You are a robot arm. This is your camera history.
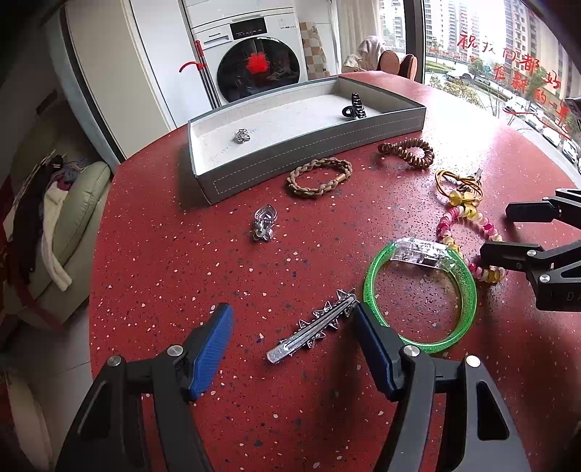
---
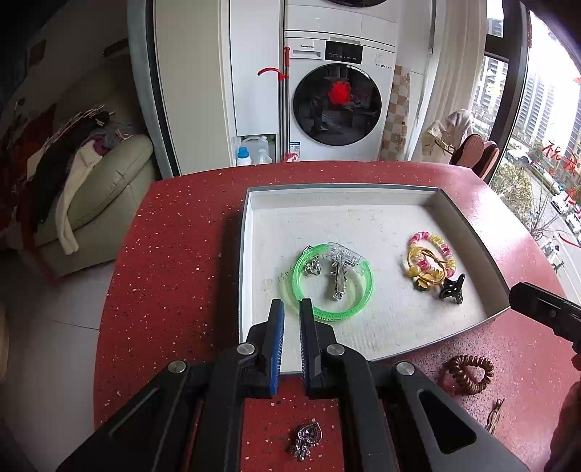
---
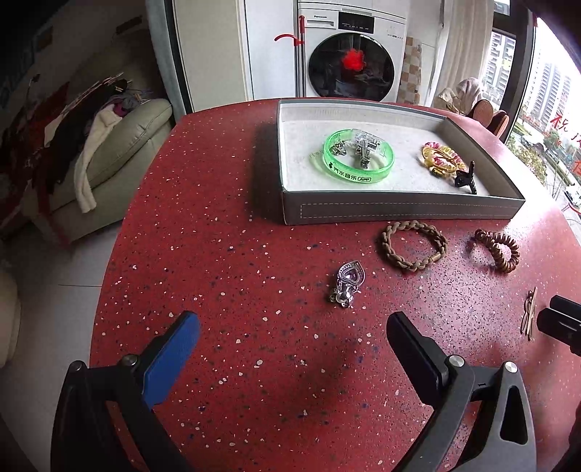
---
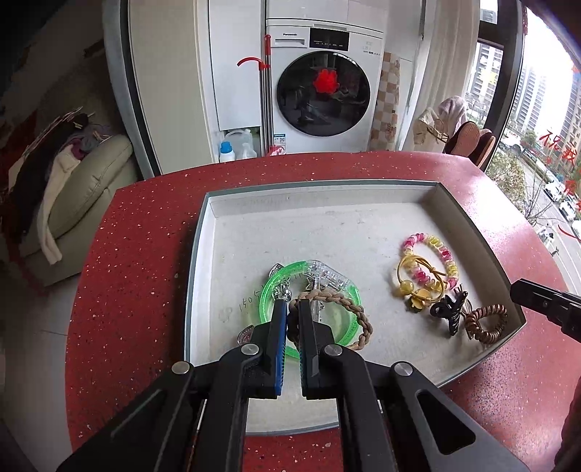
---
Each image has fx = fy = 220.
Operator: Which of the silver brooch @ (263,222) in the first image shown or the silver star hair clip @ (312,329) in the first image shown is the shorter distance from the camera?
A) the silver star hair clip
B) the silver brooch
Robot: A)
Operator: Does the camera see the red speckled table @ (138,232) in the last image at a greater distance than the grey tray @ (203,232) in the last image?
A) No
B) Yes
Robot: B)
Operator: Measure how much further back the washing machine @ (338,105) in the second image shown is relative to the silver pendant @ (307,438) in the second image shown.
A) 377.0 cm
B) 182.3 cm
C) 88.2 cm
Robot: C)
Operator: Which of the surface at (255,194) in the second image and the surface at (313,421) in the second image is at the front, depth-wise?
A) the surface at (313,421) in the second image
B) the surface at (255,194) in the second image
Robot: A)
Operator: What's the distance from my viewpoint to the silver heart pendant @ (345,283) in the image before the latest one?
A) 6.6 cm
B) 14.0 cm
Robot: B)
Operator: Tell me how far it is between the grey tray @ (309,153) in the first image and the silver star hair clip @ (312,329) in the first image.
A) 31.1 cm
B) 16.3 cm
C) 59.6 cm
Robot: B)
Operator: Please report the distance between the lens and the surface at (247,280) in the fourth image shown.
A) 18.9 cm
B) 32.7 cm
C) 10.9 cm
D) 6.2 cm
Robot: A)
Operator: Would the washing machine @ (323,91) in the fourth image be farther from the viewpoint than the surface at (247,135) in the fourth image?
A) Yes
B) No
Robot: B)
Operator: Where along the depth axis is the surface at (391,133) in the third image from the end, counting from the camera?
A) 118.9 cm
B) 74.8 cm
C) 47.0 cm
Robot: A)
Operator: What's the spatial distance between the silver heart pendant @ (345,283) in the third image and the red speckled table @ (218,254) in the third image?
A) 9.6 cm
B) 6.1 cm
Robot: A)
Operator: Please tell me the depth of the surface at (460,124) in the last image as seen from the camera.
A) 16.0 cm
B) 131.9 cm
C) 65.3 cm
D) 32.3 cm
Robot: C)
